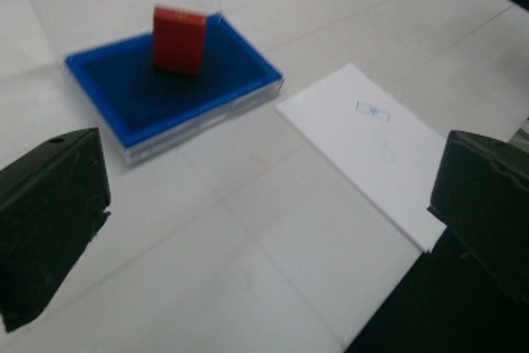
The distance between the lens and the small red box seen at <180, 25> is 20.2 centimetres.
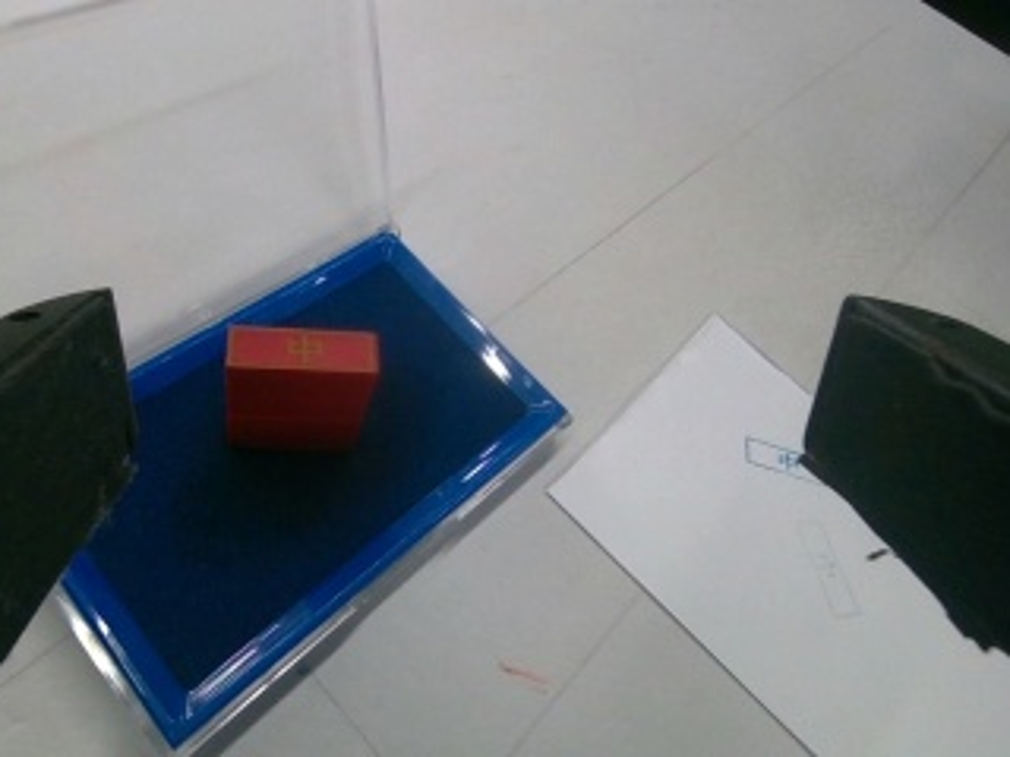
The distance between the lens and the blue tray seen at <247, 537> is 16.7 centimetres.
